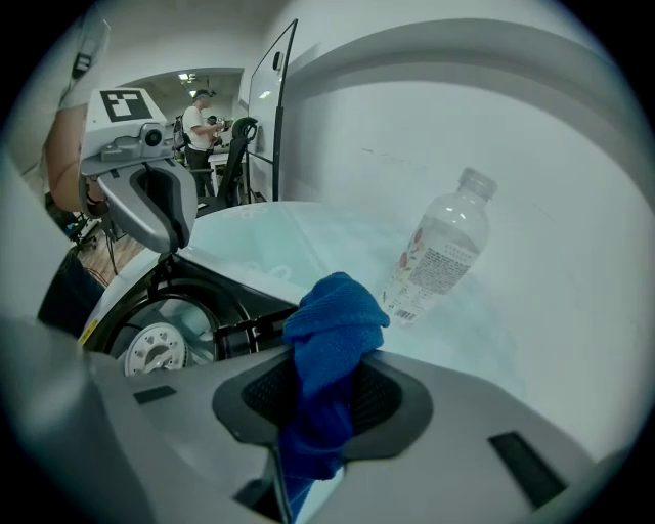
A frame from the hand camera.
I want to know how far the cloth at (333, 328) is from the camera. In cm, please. 7.8cm.
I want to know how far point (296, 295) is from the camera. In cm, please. 14.9cm.
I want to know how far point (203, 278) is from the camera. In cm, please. 14.0cm.
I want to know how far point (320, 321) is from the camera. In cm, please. 8.0cm.
